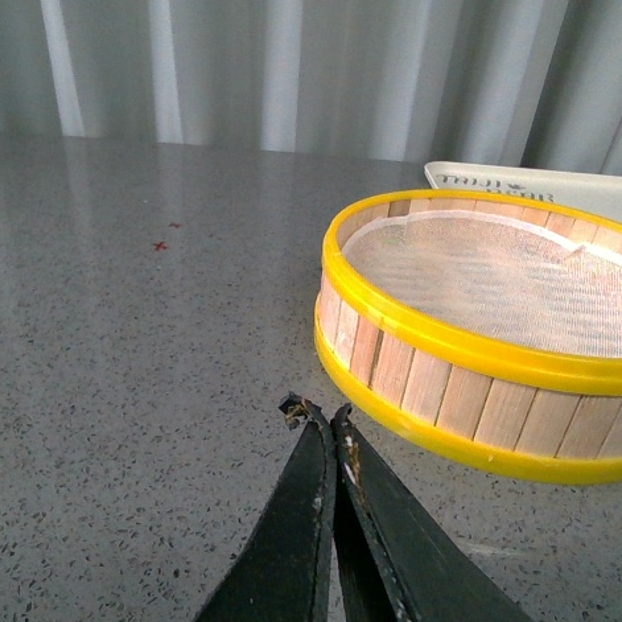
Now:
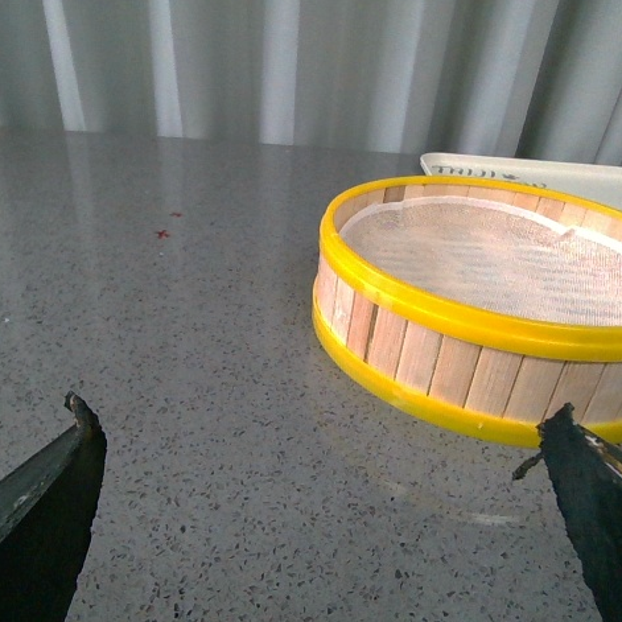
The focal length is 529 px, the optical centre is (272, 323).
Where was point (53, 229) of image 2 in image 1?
[48, 240]
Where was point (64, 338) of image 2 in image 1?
[55, 359]
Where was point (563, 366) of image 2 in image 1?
[579, 400]
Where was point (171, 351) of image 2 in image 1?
[166, 374]
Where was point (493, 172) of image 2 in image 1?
[498, 181]
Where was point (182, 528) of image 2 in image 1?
[176, 573]
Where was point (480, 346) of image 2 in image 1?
[491, 378]
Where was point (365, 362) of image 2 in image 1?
[369, 389]
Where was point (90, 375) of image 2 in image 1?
[82, 400]
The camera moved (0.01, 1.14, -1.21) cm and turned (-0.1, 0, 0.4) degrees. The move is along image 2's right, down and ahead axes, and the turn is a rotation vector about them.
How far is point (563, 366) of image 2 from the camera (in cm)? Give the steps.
Same point in image 1: (579, 400)
Lens distortion: small
With the camera's turn undone = (579, 400) rotated by (0.1, 0, -0.4) degrees = (579, 397)
Shift in y = 397 - 366 = 31 px
Pixels from centre = 397 - 323 = 74 px
Depth = (focal length * move down - pixels from centre * move ahead) / shift = (529 * 1.14 - 74 * (-1.21)) / 31 = (603.06 - (-89.54)) / 31 = 692.6 / 31 = 22.3 cm
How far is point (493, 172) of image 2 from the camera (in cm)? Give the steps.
Same point in image 1: (498, 181)
Lens distortion: small
With the camera's turn undone = (498, 181) rotated by (0.1, 0, -0.4) degrees = (497, 178)
Shift in y = 178 - 172 = 6 px, too small to triangulate
Depth by eye: about 66.2 cm
